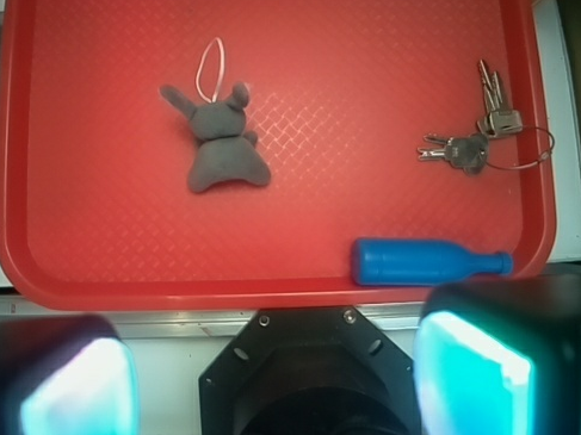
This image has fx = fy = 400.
Estimate the distance between the camera and the blue bottle near 428,261. (Unit: millimetres) Tell me briefly. Roughly 266 mm.
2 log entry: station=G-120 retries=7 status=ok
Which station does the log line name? G-120
Taking depth into account, what's the distance between the silver keys near 480,131 and the surface at 353,117 (millimetres)? Answer in a sentence. It comes to 99 mm.
how far away is the surface at 59,47 from the camera in this shot
(Unit: millimetres) Answer in a sentence. It's 282 mm away.
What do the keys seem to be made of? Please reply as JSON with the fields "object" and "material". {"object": "keys", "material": "metal"}
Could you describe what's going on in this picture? A red tray holds a small grey soft toy with a hanging loop, some keys on a ring and a blue bottle lying on its side. At the bottom, parts of a dark gripper with glowing cyan tips reach into view.
Checking: how far is the red tray near 36,268 from the grey plush rabbit near 220,137 (millimetres)? Tell me briefly. Estimated: 164 mm.
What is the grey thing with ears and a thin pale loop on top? A small soft toy
